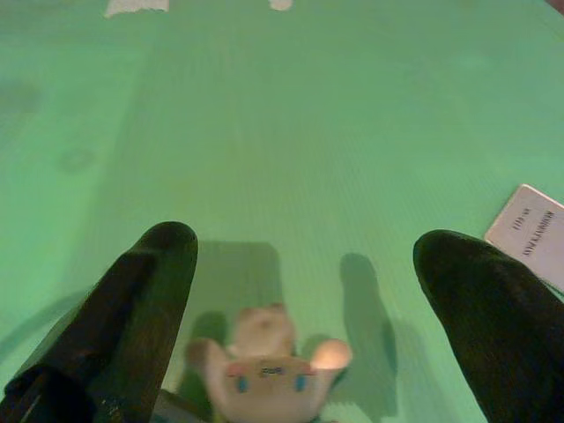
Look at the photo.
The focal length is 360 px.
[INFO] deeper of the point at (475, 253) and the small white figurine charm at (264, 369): the small white figurine charm at (264, 369)
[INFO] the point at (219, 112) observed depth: 21.5 cm
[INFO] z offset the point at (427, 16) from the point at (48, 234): 11.2 cm
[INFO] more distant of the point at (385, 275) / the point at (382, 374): the point at (385, 275)
